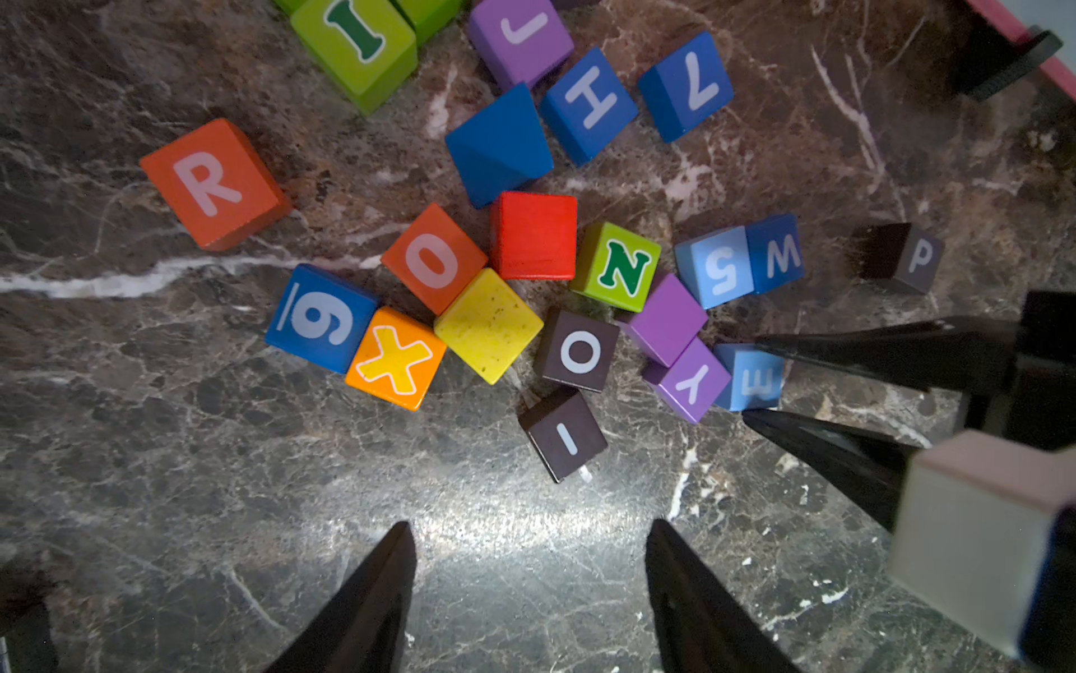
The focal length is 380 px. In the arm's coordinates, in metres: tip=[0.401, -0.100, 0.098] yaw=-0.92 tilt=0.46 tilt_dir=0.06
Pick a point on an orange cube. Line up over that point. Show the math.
Orange cube: pixel (431, 258)
Spot straight below the gripper: (481, 427)
Error right in the image ≈ -0.021 m
Error up in the image ≈ 0.070 m
Image right, in the arm's axes = (cos(yaw), sin(yaw)) = (cos(-0.92), sin(-0.92)) = (0.606, -0.796)
Image up, in the arm's axes = (-sin(yaw), cos(yaw)) = (0.796, 0.606)
Move = error right × image right + error up × image up = -0.021 × (0.606, -0.796) + 0.070 × (0.796, 0.606) = (0.043, 0.059) m
New position = tip + move = (0.401, -0.100) + (0.043, 0.059) = (0.444, -0.041) m
Distance to move = √(0.043² + 0.059²) = 0.073 m
Lined up before moving (within 0.02 m)? 0.073 ≥ 0.02, so no
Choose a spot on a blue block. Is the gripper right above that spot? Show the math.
Blue block: pixel (588, 106)
Spot straight below the gripper: (481, 427)
Error right in the image ≈ 0.041 m
Error up in the image ≈ 0.127 m
Image right, in the arm's axes = (cos(yaw), sin(yaw)) = (cos(-0.92), sin(-0.92)) = (0.606, -0.796)
Image up, in the arm's axes = (-sin(yaw), cos(yaw)) = (0.796, 0.606)
Move = error right × image right + error up × image up = 0.041 × (0.606, -0.796) + 0.127 × (0.796, 0.606) = (0.126, 0.044) m
New position = tip + move = (0.401, -0.100) + (0.126, 0.044) = (0.527, -0.056) m
Distance to move = √(0.126² + 0.044²) = 0.133 m
Lined up (within 0.02 m)? 0.133 ≥ 0.02, so no
